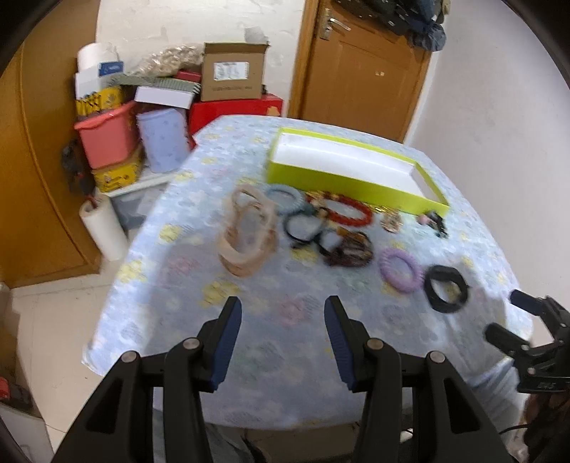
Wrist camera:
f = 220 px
Report the depth value at the point at 295,64. (Unit: mm) Leave out the unit. 783
i need the depth for the point at 234,107
(Unit: mm) Leave out the unit. 733
Determine whether the point at 281,278 is positioned farther from the camera than the point at 430,390. Answer yes or no. Yes
How much distance separates the camera from the point at 177,114, in mm? Leave out the unit. 612
camera to the point at 256,343 distance pls
(Unit: mm) Leave out the unit. 143
Depth reading at the point at 313,384, in mm? Leave out the unit. 125
Please estimate how far the point at 313,384 lies from the point at 256,343. (Unit: mm) Leave out the unit. 50
